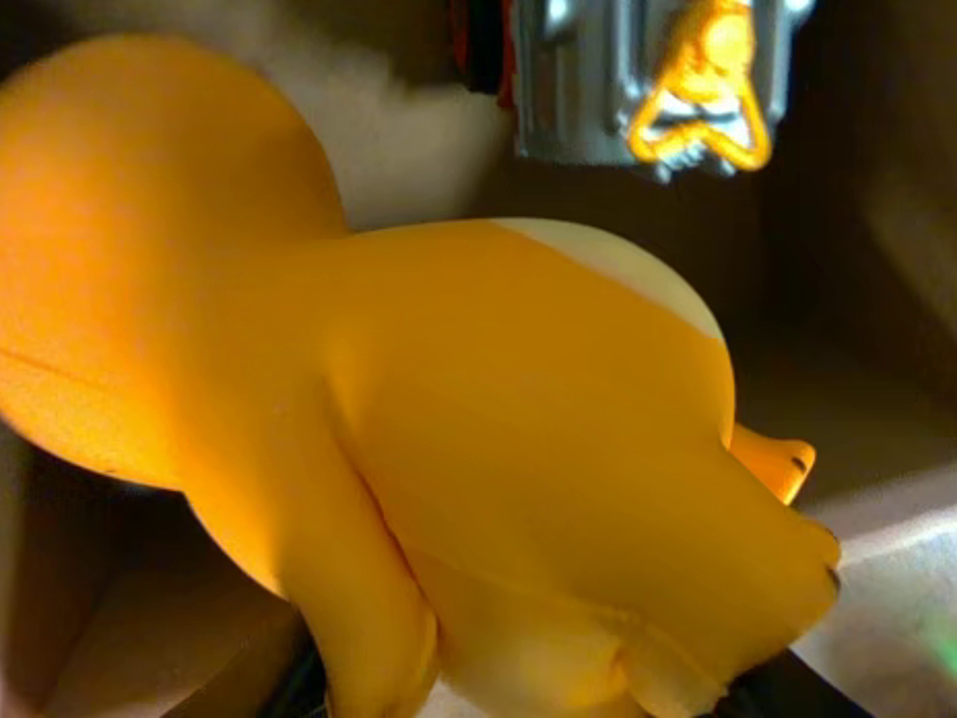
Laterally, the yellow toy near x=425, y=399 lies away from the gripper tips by 0.9 cm to the left.
